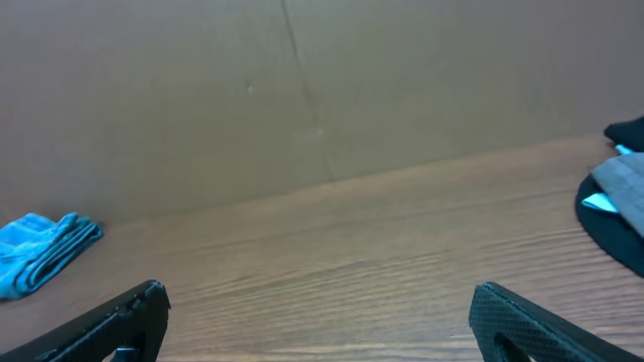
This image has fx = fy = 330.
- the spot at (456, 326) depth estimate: 293 mm
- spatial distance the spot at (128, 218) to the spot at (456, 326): 735 mm
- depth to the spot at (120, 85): 613 mm
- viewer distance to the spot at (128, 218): 757 mm
